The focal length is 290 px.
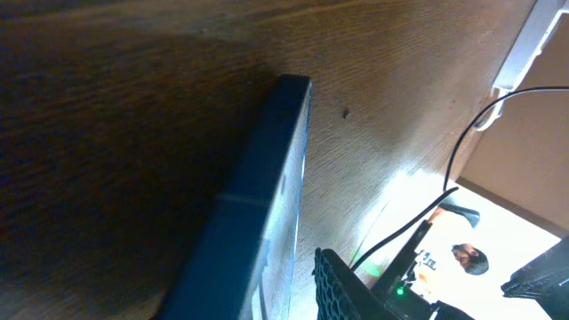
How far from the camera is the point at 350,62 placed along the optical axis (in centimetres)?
9.5

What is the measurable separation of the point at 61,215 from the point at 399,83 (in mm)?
135

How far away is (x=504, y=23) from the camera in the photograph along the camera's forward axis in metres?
0.258

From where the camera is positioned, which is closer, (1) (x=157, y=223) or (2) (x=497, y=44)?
(1) (x=157, y=223)

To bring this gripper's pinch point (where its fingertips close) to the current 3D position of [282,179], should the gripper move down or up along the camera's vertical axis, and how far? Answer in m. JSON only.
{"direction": "up", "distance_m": 0.030}

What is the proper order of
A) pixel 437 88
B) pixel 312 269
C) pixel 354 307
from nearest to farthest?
1. pixel 354 307
2. pixel 312 269
3. pixel 437 88

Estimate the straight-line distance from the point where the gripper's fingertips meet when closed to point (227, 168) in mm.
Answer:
41

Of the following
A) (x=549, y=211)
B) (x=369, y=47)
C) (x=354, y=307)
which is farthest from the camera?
(x=549, y=211)

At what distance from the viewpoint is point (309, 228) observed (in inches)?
5.36

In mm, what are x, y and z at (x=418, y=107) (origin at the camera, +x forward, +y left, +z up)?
(177, -82, 33)

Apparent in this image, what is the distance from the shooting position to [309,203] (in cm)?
12.3

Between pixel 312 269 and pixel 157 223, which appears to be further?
pixel 312 269

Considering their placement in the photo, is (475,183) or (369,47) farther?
(475,183)

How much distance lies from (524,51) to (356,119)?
1.265ft

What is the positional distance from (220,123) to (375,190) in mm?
151

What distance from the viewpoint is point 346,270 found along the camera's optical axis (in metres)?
0.077

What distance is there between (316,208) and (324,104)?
0.054 m

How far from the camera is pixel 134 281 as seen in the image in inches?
2.70

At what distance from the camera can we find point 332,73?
0.297 feet

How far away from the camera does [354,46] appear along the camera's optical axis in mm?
92

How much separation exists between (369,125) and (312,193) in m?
0.042

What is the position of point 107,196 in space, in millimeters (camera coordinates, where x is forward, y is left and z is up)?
(53, 33, -7)

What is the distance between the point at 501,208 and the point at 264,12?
1029mm

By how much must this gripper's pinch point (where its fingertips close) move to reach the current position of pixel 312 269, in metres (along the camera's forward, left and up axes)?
(0.076, -0.017, -0.031)

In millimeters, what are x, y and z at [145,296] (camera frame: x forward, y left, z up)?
(74, 36, -35)

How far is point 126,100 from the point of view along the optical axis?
0.048m

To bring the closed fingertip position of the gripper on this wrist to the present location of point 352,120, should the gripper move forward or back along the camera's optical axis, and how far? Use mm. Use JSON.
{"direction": "forward", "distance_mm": 21}
